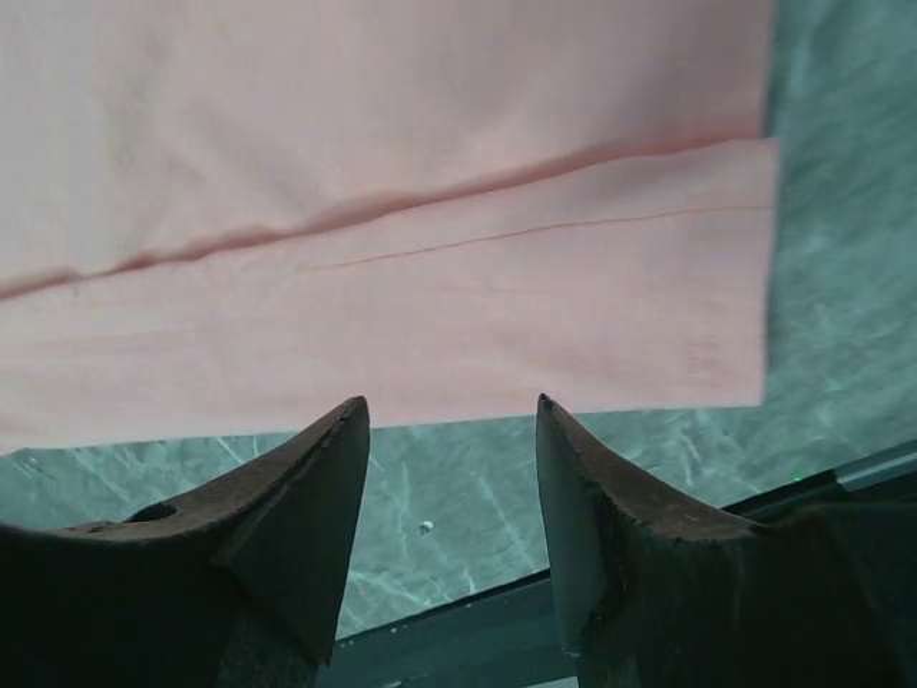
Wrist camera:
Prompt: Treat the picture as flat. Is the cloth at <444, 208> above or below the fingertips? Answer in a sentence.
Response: The cloth at <444, 208> appears above the fingertips in the picture.

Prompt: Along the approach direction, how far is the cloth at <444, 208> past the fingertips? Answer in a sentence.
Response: The remaining forward travel before the fingers are even with the cloth at <444, 208> is 8.0 centimetres.

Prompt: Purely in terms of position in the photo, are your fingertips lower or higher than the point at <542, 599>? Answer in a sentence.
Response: The fingertips are higher in the photo.

